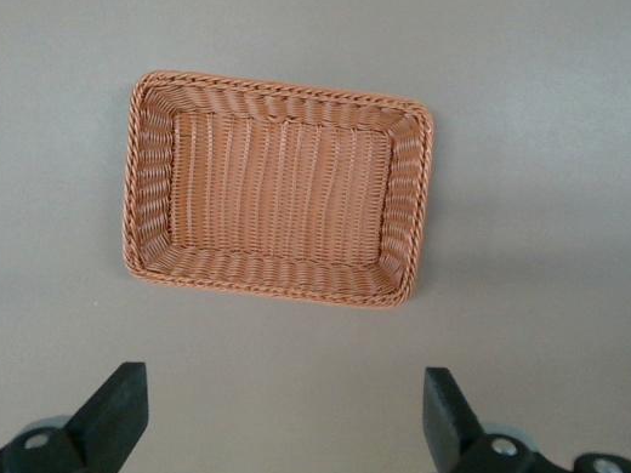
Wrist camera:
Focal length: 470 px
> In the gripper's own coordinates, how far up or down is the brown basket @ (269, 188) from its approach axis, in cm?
6 centimeters up
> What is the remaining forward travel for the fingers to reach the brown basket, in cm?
about 44 centimeters
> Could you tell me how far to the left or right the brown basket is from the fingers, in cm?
5 centimeters to the left
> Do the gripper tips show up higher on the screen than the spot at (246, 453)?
yes
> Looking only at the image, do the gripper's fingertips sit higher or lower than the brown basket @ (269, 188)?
lower
